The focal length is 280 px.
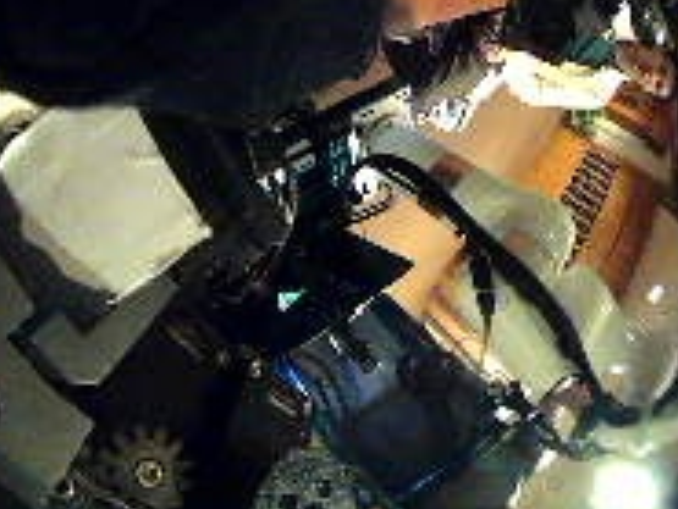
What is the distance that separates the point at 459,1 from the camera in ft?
0.85

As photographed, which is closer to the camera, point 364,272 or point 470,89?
point 364,272

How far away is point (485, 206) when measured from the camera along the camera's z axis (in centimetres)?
31.6

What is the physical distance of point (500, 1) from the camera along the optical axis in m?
0.30

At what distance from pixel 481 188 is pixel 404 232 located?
7.716 ft

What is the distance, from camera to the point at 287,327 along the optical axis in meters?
0.42

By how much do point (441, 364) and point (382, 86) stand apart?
2.470 feet

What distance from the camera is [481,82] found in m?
0.80

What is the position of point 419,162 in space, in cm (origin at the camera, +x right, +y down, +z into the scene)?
(11.4, -11.9, 36.5)

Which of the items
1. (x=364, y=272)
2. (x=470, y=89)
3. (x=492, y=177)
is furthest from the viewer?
(x=470, y=89)

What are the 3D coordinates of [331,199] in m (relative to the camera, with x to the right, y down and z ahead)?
(-0.012, -0.091, 0.470)

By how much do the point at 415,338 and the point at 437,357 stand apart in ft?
0.28

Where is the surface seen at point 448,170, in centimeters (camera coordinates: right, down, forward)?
(14.8, -10.2, 34.8)

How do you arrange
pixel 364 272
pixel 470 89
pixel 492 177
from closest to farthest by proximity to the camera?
pixel 492 177 < pixel 364 272 < pixel 470 89

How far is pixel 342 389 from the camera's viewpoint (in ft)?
2.50

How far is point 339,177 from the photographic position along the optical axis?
441 millimetres

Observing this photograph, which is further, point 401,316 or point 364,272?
point 401,316

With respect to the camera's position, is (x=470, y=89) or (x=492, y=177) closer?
(x=492, y=177)

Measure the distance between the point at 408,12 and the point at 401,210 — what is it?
6.903 feet

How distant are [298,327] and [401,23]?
42.2 cm

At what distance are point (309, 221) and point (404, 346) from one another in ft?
1.75

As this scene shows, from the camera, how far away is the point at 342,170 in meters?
0.43

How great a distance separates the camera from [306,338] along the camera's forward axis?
1.272ft
